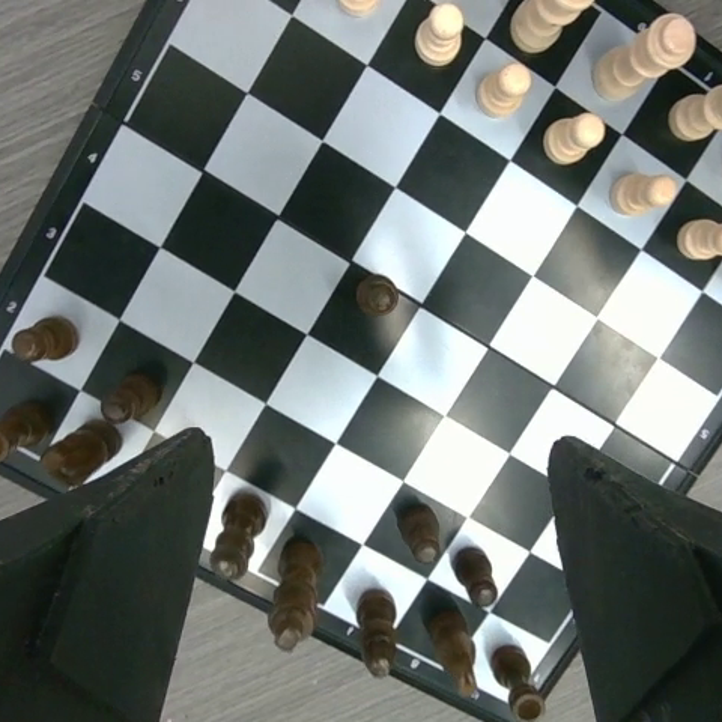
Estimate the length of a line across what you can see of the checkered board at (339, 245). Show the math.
True span ≈ 27.8 cm
Opposite edges: (88, 111), (715, 447)
Span in the image = √((715 − 88)² + (447 − 111)²) = 711 px
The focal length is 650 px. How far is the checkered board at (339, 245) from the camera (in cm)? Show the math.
Depth = focal length × true span ÷ span in the image = 650 × 27.8 ÷ 711 = 25.4 cm
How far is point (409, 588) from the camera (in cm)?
27.1
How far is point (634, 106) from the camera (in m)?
0.244
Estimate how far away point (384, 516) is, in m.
0.265
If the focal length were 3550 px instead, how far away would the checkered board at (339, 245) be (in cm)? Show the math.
Depth = focal length × true span ÷ span in the image = 3550 × 27.8 ÷ 711 = 138.8 cm
